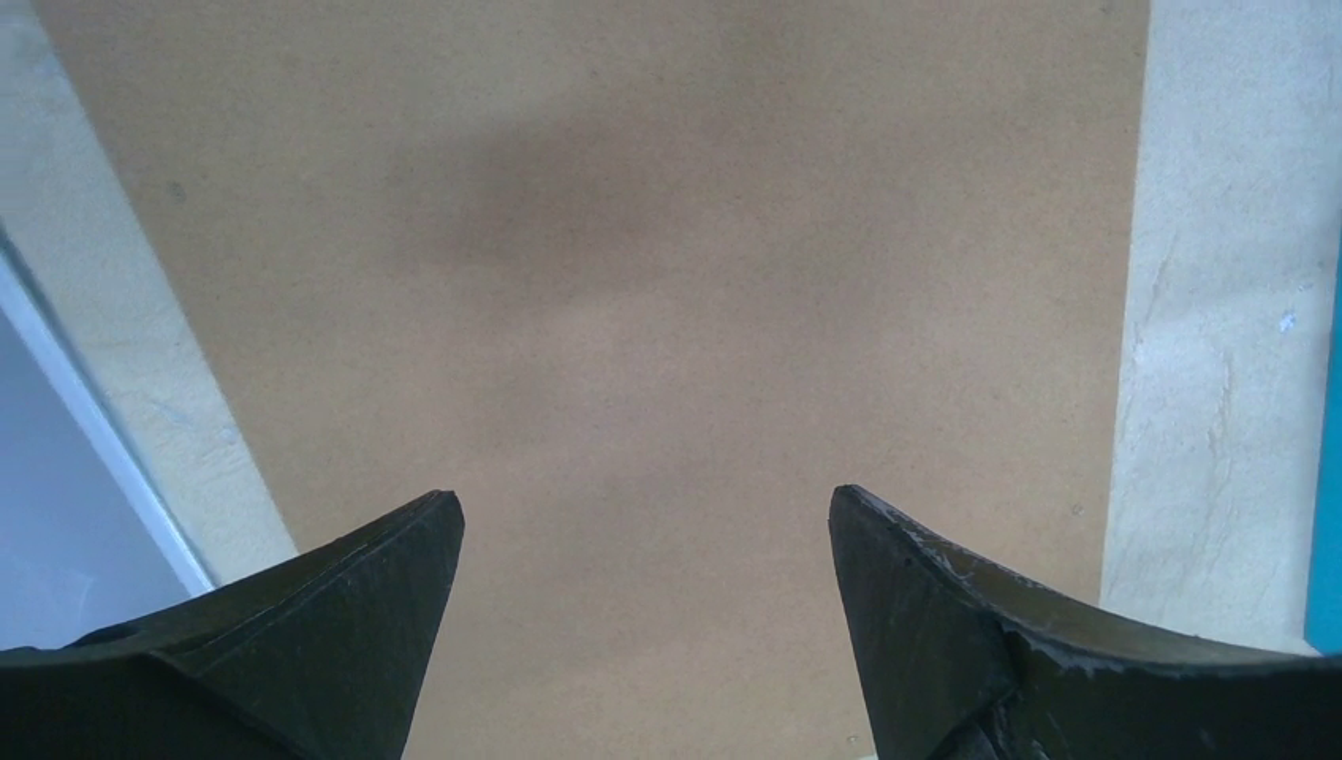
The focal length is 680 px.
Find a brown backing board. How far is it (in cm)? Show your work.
Position in the image: (635, 268)
Edge pixels: (220, 379), (1114, 379)
Size in pixels = 1114 - 220 = 894 px
True size: about 31.2 cm
Depth = focal length * true size / size in pixels = 680 * 31.2 / 894 = 23.7 cm
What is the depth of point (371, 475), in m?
0.236
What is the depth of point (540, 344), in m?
0.225
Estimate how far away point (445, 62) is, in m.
0.191
